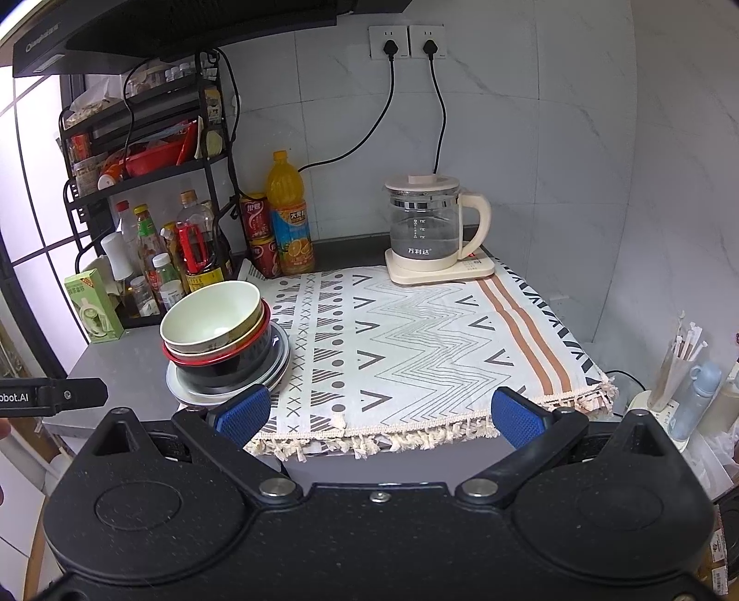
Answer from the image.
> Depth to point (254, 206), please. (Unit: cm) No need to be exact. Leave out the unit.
70
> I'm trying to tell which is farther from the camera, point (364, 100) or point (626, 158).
point (626, 158)
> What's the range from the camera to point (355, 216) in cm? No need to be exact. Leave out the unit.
81
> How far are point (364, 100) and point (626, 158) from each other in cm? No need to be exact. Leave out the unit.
81
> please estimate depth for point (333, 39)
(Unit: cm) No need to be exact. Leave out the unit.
57
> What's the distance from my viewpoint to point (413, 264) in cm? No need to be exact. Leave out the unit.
68
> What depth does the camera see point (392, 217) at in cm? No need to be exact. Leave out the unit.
68
